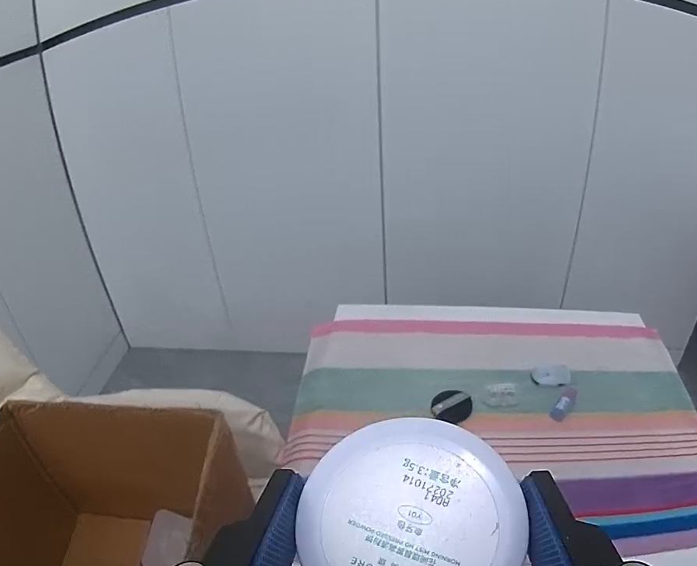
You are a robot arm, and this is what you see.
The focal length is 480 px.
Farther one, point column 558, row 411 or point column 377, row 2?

point column 377, row 2

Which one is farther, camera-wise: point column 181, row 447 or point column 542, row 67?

point column 542, row 67

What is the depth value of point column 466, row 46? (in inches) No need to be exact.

34 in

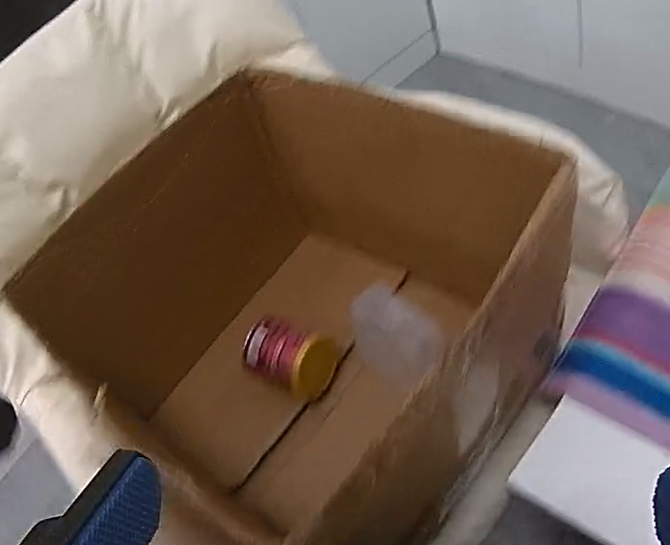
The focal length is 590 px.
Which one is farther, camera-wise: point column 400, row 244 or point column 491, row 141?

point column 400, row 244

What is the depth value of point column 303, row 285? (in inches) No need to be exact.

23 in

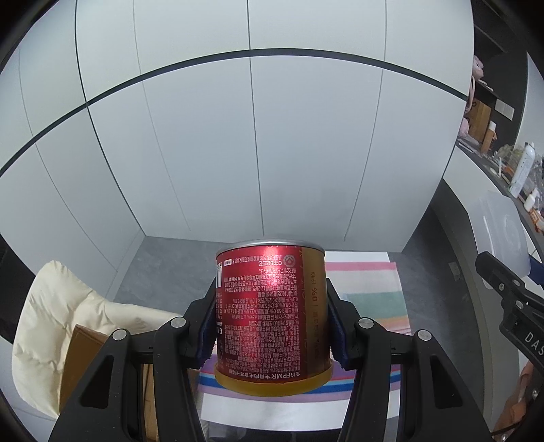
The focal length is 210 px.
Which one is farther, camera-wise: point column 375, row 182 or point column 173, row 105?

point column 375, row 182

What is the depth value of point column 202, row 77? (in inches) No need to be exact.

23 in

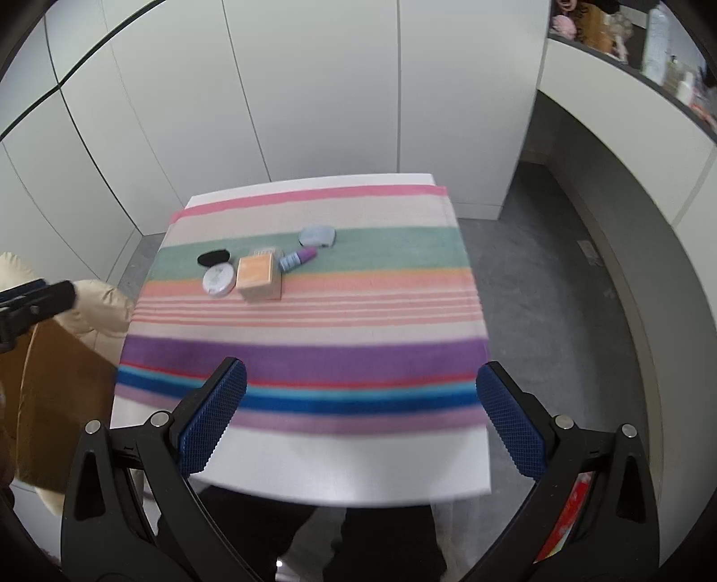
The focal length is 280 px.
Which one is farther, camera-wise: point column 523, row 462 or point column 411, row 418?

point column 411, row 418

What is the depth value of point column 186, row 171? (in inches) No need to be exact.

34 in

